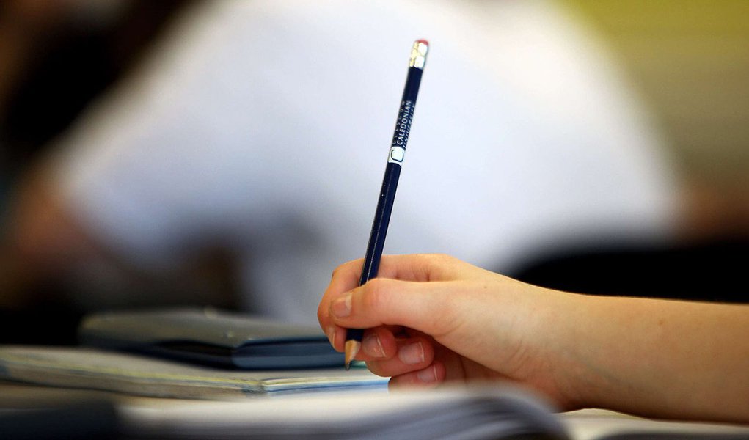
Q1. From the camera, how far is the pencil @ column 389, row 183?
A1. 648 mm.

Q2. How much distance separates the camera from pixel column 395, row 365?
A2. 646 mm.

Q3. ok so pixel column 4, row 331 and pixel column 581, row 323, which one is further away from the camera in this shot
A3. Pixel column 4, row 331 sits farther back.

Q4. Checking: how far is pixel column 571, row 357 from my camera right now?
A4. 604 mm.

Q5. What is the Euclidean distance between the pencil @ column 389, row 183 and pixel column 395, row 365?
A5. It comes to 97 mm.

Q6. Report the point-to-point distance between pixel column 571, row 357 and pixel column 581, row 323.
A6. I get 17 mm.

